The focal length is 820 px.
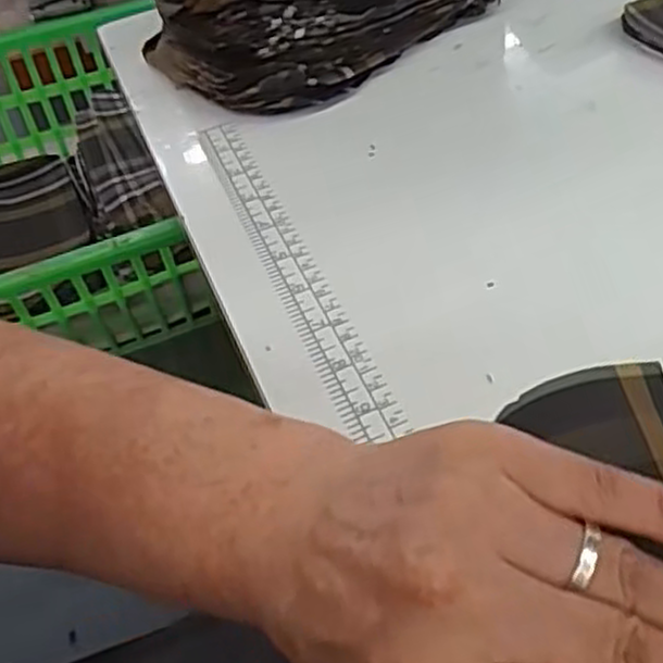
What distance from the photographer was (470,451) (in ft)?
0.708

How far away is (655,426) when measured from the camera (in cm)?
26.4

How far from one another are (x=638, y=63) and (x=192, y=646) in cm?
42.3

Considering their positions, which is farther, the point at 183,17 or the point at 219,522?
the point at 183,17

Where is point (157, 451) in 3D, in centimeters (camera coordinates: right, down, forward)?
(-5.3, 3.6, 26.2)

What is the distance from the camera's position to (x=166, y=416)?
0.273 m

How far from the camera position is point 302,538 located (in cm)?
23.4

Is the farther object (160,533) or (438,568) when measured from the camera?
(160,533)

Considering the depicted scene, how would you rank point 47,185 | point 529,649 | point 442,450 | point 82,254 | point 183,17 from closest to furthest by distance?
point 529,649, point 442,450, point 183,17, point 82,254, point 47,185

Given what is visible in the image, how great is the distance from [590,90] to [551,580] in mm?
335

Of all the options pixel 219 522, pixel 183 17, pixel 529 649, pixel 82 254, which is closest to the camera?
pixel 529 649

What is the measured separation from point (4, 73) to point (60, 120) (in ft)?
0.237

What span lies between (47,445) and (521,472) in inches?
5.93

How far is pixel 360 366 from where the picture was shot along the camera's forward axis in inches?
13.85

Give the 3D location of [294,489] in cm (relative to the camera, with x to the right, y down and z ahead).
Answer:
(-1.0, 4.5, 24.9)

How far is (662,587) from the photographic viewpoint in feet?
0.663

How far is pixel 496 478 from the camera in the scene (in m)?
0.209

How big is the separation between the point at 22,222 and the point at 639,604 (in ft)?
2.358

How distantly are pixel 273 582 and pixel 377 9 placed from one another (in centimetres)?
33.6

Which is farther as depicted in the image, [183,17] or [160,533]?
[183,17]

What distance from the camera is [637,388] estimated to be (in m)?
0.266

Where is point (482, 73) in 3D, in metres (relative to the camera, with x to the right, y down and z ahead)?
(0.092, -0.157, 0.476)

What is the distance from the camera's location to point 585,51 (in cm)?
48.8
